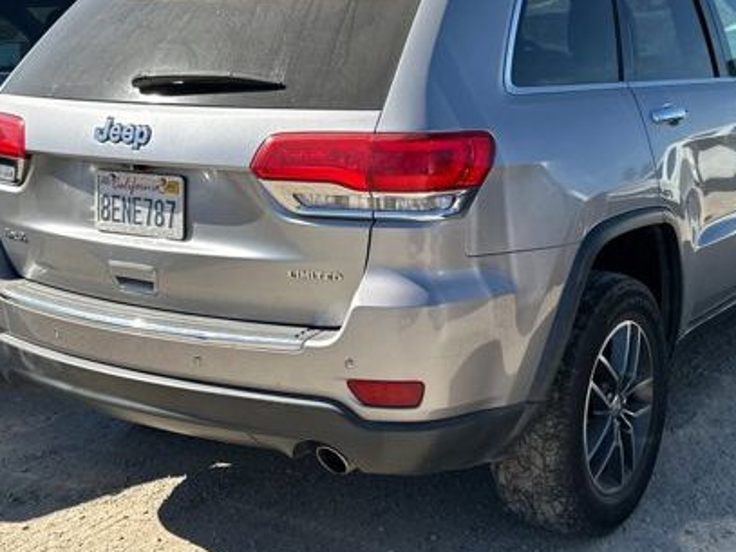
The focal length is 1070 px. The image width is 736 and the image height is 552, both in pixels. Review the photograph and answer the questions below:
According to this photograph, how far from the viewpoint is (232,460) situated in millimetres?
4153

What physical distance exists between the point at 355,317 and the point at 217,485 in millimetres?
1503

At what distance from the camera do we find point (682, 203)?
3674mm

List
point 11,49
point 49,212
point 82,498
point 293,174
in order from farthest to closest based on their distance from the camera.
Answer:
1. point 11,49
2. point 82,498
3. point 49,212
4. point 293,174

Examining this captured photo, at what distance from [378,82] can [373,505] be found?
1.66 metres

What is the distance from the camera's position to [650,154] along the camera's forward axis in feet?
11.4

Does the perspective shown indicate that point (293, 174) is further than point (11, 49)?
No

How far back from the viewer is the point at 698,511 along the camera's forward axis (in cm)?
365

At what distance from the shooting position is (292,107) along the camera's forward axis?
9.08ft

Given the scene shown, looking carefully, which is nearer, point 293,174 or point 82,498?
point 293,174

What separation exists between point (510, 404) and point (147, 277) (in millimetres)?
1072

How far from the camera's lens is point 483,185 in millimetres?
2749

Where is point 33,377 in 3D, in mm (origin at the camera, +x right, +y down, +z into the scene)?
(-1025, 309, 3355)

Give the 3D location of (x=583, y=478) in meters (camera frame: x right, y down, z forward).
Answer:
(0.67, 0.63, 3.29)

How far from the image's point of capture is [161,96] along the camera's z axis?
9.81 ft

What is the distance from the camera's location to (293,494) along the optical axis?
12.6ft

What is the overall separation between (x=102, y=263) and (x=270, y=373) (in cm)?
66

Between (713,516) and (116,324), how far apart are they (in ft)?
6.81

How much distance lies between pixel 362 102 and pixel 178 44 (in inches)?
27.3

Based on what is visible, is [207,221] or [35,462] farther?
[35,462]

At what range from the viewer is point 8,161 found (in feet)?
11.2

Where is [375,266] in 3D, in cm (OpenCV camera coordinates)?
(2, -2, 270)

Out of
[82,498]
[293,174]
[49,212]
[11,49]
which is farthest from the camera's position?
[11,49]
